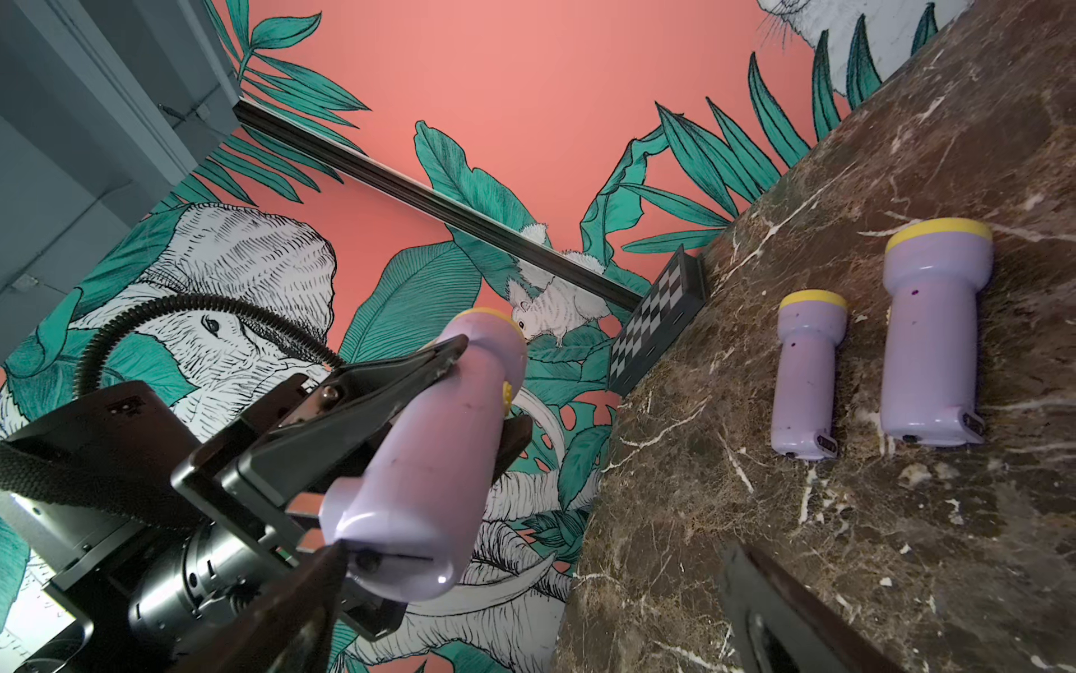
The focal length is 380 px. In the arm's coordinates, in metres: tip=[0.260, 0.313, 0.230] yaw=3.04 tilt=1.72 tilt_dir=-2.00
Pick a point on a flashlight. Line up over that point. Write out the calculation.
Flashlight: pixel (420, 466)
Going straight down, the gripper lands at: (535, 561)
Error right in the picture ≈ 0.005 m (measured parallel to the ground, though from here the point appears left of the landing spot)
Error up in the picture ≈ 0.009 m
Picture right, in the arm's axes = (cos(yaw), sin(yaw)) = (cos(3.04), sin(3.04)) = (-0.995, 0.101)
Picture up, in the arm's axes = (-sin(yaw), cos(yaw)) = (-0.101, -0.995)
Move = error right × picture right + error up × picture up = 0.005 × (-0.995, 0.101) + 0.009 × (-0.101, -0.995) = (-0.006, -0.008) m
Goal = tip + move = (0.260, 0.313) + (-0.006, -0.008) = (0.254, 0.305) m
Distance to move = √((-0.006)² + (-0.008)²) = 0.010 m
Already lined up (within 0.02 m)? 0.010 < 0.02, so yes
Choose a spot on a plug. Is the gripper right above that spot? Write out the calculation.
Plug: pixel (304, 512)
Going straight down, the gripper lands at: (535, 561)
Error right in the picture ≈ -0.041 m
Error up in the picture ≈ 0.036 m
Picture right, in the arm's axes = (cos(yaw), sin(yaw)) = (cos(3.04), sin(3.04)) = (-0.995, 0.101)
Picture up, in the arm's axes = (-sin(yaw), cos(yaw)) = (-0.101, -0.995)
Move = error right × picture right + error up × picture up = -0.041 × (-0.995, 0.101) + 0.036 × (-0.101, -0.995) = (0.037, -0.040) m
Goal = tip + move = (0.260, 0.313) + (0.037, -0.040) = (0.297, 0.273) m
Distance to move = √(0.037² + (-0.040)²) = 0.054 m
Lined up (within 0.02 m)? 0.054 ≥ 0.02, so no
